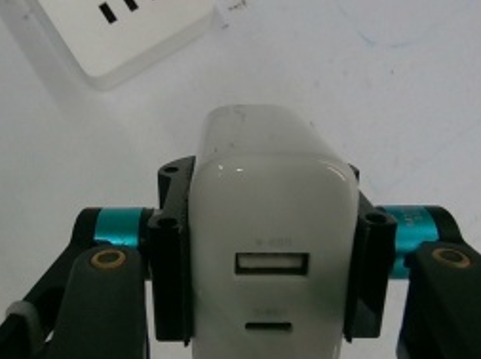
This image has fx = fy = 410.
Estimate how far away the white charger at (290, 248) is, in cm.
7.7
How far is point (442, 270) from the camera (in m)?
0.067
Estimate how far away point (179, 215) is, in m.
0.081
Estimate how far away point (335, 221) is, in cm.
7.5
